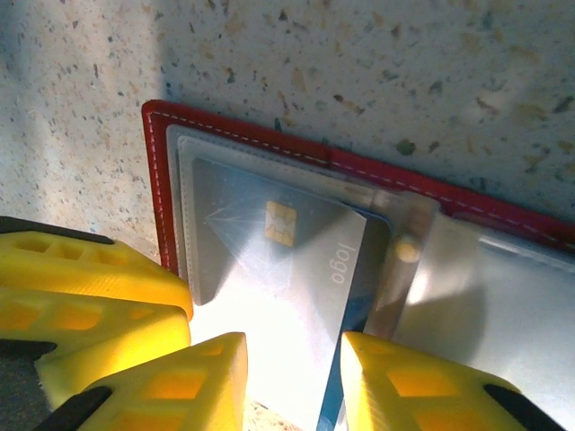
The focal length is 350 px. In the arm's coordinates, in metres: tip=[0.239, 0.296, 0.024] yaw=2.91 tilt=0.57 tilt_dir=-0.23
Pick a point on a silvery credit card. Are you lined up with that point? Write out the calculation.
Silvery credit card: pixel (287, 260)
Where the gripper would land: (309, 330)
Error right in the image: about -0.006 m
Error up in the image: about 0.021 m
Image right, in the arm's axes = (cos(yaw), sin(yaw)) = (cos(2.91), sin(2.91)) = (-0.973, 0.230)
Image up, in the arm's axes = (-sin(yaw), cos(yaw)) = (-0.230, -0.973)
Move = error right * image right + error up * image up = -0.006 * (-0.973, 0.230) + 0.021 * (-0.230, -0.973) = (0.001, -0.022) m
Goal = tip + move = (0.239, 0.296) + (0.001, -0.022) = (0.240, 0.274) m
Length of the move = sqrt(0.001^2 + (-0.022)^2) = 0.022 m
Lined up (within 0.02 m)? 0.022 >= 0.02, so no
